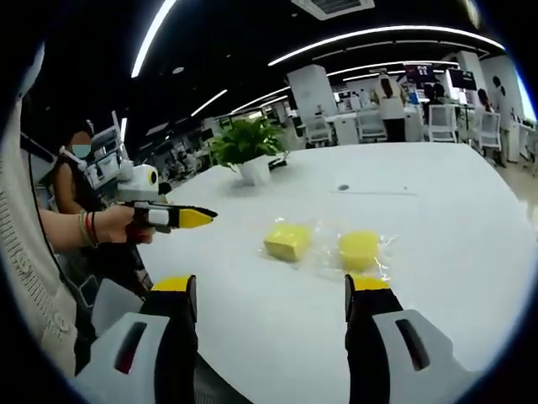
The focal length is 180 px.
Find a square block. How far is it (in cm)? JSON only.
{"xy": [287, 240], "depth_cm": 36.3}
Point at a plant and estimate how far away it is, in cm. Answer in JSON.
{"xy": [248, 143], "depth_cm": 74.2}
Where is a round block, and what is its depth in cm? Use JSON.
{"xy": [359, 250], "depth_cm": 27.1}
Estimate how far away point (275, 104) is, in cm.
513.6
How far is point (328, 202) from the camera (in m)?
0.52
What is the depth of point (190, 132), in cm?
521.6
